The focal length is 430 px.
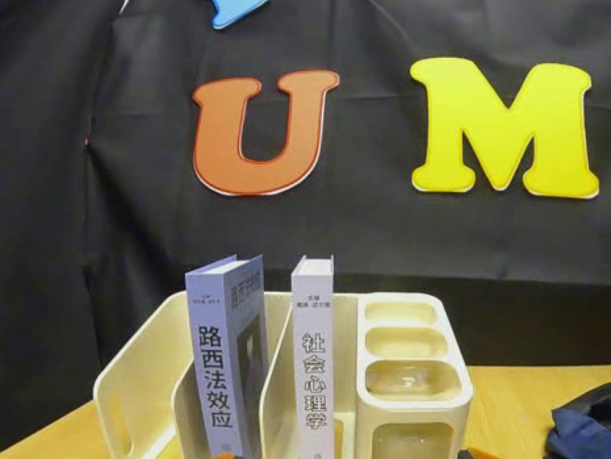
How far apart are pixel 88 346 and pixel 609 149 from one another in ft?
3.798

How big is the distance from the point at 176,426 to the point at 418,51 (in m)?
0.786

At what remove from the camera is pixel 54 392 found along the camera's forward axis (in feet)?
2.375

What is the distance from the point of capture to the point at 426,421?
0.882 feet

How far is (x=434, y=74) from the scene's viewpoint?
2.327 feet

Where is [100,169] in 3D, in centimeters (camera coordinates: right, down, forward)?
(-46.0, -16.9, 85.1)

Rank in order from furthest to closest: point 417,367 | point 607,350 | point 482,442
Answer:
point 607,350, point 482,442, point 417,367

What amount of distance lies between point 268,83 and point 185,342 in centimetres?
59.3

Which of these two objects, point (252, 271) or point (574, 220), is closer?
point (252, 271)

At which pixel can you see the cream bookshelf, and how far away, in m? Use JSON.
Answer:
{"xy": [414, 404], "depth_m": 0.272}

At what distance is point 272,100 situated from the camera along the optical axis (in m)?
0.804

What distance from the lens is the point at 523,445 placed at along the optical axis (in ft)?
1.200

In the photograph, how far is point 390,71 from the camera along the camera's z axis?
29.24 inches

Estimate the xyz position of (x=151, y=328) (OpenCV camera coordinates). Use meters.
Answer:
(-0.178, 0.121, 0.439)

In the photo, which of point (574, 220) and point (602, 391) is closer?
point (602, 391)

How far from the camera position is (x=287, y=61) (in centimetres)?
80.5

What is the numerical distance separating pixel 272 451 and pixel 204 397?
101 mm

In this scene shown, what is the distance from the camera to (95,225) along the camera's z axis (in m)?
0.847
